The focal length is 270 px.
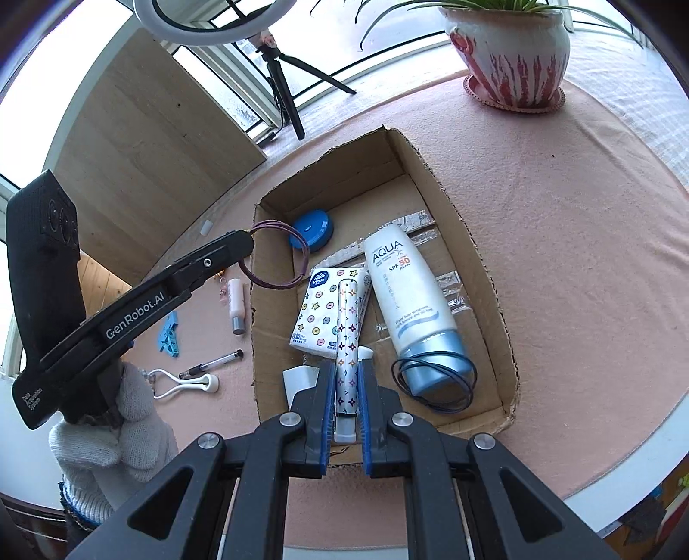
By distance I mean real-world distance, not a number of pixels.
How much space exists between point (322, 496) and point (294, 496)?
0.03 m

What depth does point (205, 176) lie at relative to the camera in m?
0.43

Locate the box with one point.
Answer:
(456, 207)

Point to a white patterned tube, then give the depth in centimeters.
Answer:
[348, 336], 11.6 centimeters

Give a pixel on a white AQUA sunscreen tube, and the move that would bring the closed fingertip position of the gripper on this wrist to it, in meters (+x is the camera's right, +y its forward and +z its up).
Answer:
[409, 297], offset (0.041, 0.043, 0.036)

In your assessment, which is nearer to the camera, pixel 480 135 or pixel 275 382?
pixel 275 382

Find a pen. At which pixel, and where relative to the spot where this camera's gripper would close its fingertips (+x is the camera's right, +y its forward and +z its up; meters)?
[211,364], offset (-0.173, 0.174, -0.051)

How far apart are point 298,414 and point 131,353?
2.185ft

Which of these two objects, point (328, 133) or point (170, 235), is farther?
point (170, 235)

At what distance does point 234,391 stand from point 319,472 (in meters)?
0.25

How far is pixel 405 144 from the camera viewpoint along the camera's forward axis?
19.4 centimetres

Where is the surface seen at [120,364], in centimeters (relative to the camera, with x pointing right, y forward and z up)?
(-10.1, 8.5, -3.1)

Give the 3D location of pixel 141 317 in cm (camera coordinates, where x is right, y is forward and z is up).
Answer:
(-9.4, 9.6, -1.0)

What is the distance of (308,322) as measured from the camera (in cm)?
20.7

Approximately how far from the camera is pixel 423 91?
30.2 cm

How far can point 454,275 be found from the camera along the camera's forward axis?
0.637 ft

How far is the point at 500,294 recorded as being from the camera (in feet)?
0.58

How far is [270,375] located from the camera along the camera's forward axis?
0.19 metres

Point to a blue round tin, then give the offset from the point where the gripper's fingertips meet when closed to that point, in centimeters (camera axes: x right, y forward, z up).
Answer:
[312, 228], offset (-3.5, 13.4, 10.5)

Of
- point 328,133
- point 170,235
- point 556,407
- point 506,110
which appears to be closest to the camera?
point 556,407

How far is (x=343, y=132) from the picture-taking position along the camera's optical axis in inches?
13.67

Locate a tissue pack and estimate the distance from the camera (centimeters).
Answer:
(320, 310), 20.6 centimeters

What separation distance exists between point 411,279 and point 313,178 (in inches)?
5.97
